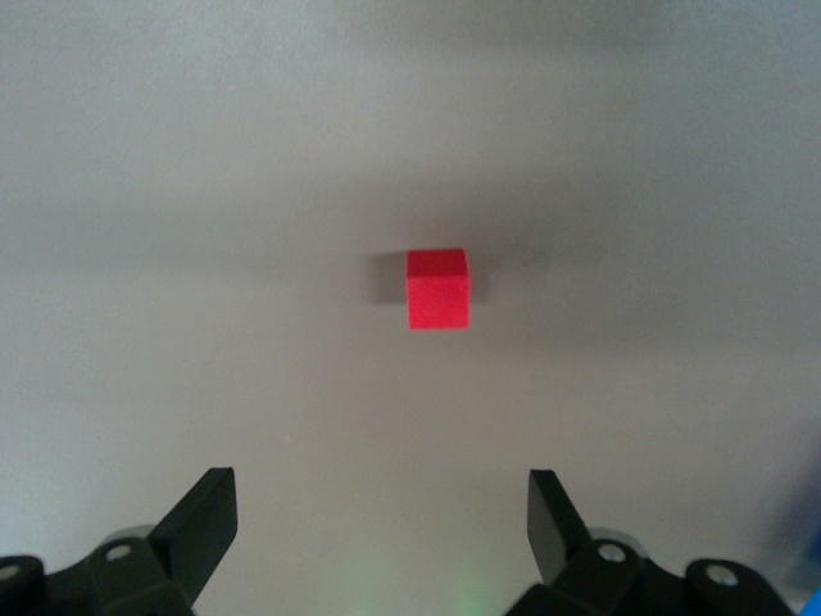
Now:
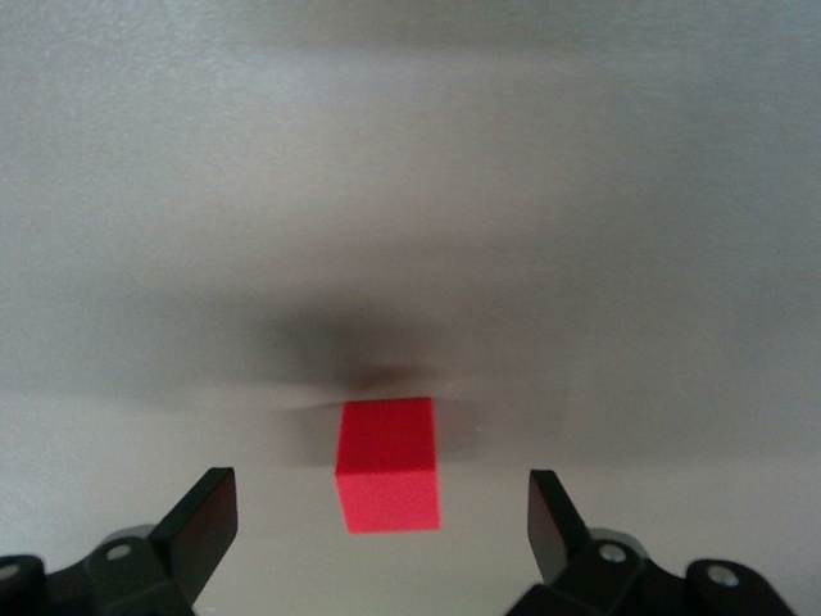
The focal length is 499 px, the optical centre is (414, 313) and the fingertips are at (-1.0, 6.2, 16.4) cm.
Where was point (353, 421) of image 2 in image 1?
[413, 258]
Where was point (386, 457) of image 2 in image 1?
[437, 272]
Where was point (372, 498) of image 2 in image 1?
[427, 297]
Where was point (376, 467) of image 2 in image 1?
[432, 273]
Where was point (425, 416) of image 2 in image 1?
[461, 257]
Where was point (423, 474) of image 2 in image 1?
[461, 279]
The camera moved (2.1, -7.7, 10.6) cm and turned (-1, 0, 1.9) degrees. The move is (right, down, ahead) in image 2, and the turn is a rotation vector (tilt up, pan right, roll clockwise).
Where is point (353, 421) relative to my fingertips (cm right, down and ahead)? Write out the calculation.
Match in image 1: (413, 258)
Lens distortion: small
Corrected for the turn = (413, 258) rotated by (1, 0, -1.9) degrees = (411, 249)
Disparity in y = 249 - 421 = -172 px
Pixels from centre = 249 - 313 = -64 px
Depth = (focal length × move down - pixels from centre × move ahead) / disparity = (499 × (-7.7) - (-64) × 10.6) / (-172) = (-3842.3 - (-678.4)) / (-172) = -3163.9 / (-172) = 18.4 cm
Right of the camera = (x - centre x) × depth / focal length = (353 - 414) × 18.4 / 499 = -2.2 cm
Down from the camera = (y - centre y) × depth / focal length = (421 - 313) × 18.4 / 499 = 4.0 cm
From the fingertips = (right, down, depth) - fingertips = (-2.2, 4.0, 18.4) - (-1.0, 6.2, 16.4) = (-1.2, -2.2, 2.0) cm
Between the fingers? no
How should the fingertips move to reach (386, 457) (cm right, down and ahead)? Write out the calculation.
Match in image 1: (437, 272)
Lens distortion: small
Corrected for the turn = (437, 272) rotated by (1, 0, -1.9) degrees = (436, 262)
Disparity in y = 262 - 457 = -195 px
Pixels from centre = 262 - 313 = -51 px
Depth = (focal length × move down - pixels from centre × move ahead) / disparity = (499 × (-7.7) - (-51) × 10.6) / (-195) = (-3842.3 - (-540.6)) / (-195) = -3301.7 / (-195) = 16.9 cm
Right of the camera = (x - centre x) × depth / focal length = (386 - 414) × 16.9 / 499 = -0.9 cm
Down from the camera = (y - centre y) × depth / focal length = (457 - 313) × 16.9 / 499 = 4.9 cm
From the fingertips = (right, down, depth) - fingertips = (-0.9, 4.9, 16.9) - (-1.0, 6.2, 16.4) = (0.1, -1.3, 0.5) cm
Between the fingers? maybe
